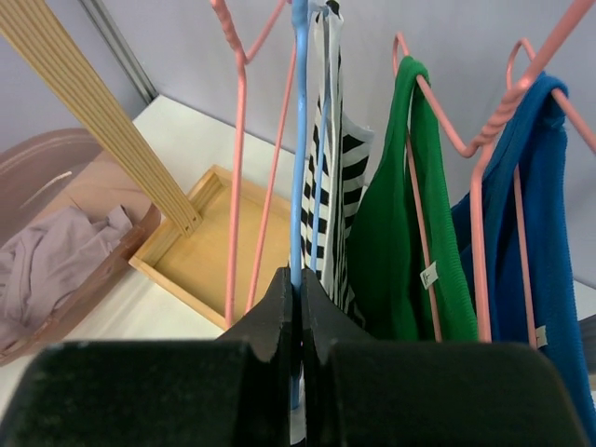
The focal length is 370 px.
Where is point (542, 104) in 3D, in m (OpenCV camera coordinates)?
(0.146, -0.075, 0.219)

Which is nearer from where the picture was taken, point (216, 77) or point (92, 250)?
point (92, 250)

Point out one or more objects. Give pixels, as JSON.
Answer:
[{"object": "light blue hanger", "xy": [298, 149]}]

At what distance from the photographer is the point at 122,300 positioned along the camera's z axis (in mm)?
642

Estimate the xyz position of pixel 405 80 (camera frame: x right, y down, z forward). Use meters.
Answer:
(0.068, -0.097, 0.239)

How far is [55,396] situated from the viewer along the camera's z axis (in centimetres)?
3.1

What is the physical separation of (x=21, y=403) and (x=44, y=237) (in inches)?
29.81

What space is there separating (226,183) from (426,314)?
0.531 meters

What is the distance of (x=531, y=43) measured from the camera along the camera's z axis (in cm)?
33.5

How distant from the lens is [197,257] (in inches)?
26.00

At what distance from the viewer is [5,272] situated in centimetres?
63.7

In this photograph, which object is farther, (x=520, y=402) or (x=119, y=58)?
(x=119, y=58)

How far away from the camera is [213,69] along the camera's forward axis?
0.667 metres

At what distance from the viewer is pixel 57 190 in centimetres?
76.5

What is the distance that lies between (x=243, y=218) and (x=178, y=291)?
0.593 feet

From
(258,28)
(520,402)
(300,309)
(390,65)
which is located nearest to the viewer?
(520,402)

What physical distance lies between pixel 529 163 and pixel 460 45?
0.199 metres

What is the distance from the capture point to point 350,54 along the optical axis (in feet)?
1.524
